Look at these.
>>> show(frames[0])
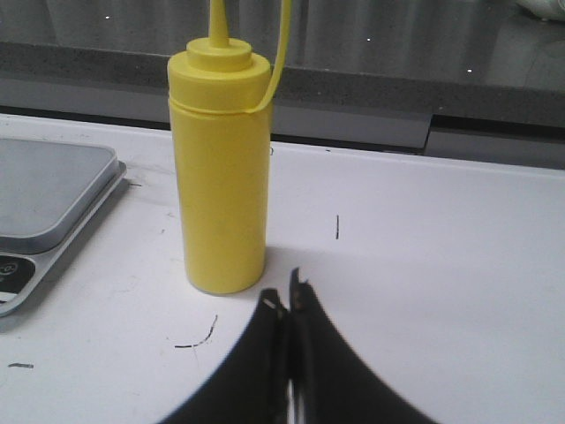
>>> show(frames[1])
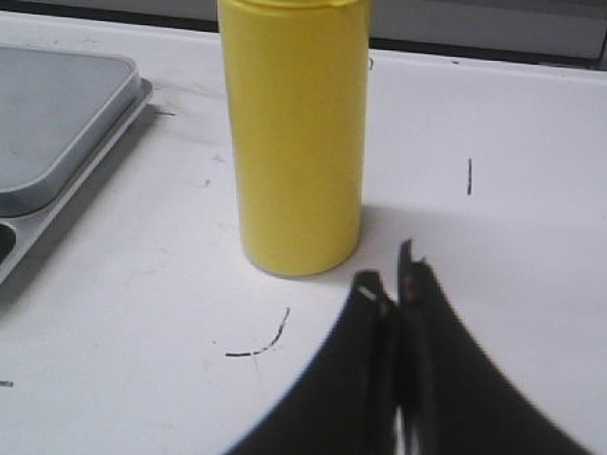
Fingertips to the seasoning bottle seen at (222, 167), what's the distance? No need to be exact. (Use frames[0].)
Around 158 mm.

